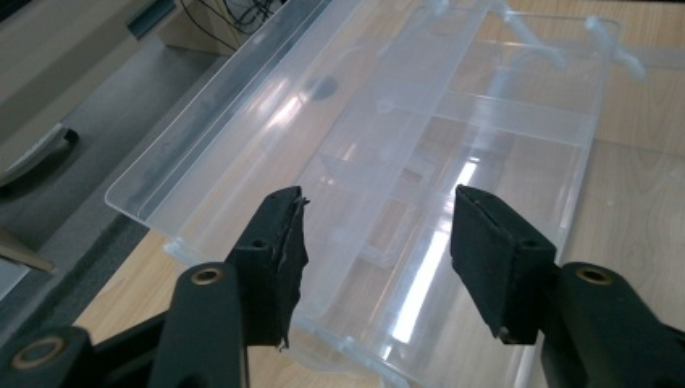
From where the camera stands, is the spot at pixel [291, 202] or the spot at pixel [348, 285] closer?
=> spot at pixel [291, 202]
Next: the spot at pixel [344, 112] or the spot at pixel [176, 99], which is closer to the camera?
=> spot at pixel [344, 112]
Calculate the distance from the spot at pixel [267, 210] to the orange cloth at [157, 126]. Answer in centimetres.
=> Not visible
